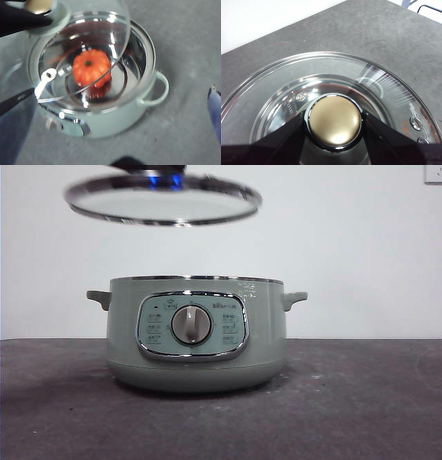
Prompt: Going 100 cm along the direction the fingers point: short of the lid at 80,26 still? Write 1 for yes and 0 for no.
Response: 0

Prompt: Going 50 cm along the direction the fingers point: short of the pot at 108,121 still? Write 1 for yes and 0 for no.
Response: 0

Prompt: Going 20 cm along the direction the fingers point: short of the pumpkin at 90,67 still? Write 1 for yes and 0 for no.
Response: 1

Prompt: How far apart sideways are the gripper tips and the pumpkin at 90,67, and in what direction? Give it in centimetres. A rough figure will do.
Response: left by 6

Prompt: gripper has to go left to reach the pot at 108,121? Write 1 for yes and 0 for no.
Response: 1

